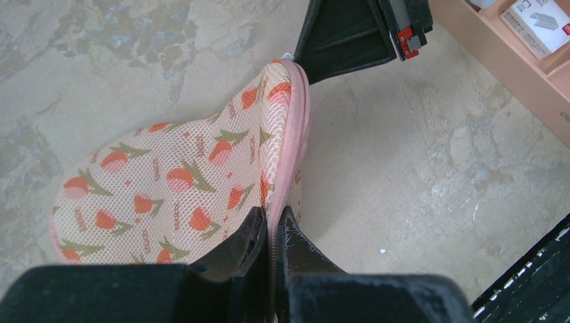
The depth of the bag located at (175, 182) is 264 millimetres.
The direct distance between pixel (439, 168) and the bag located at (175, 182) works out to 258 millimetres.
The image puts pixel (551, 140) at a depth of 281 millimetres.
Looking through the camera, pixel (66, 127) is about 324 millimetres away.
When pixel (439, 168) and pixel (353, 26) are compared by camera distance, the farther is pixel (439, 168).
From where the picture was taken, pixel (136, 50) is about 319 millimetres away.
Pixel (136, 50) lies at a distance from pixel (458, 78) of about 344 millimetres.
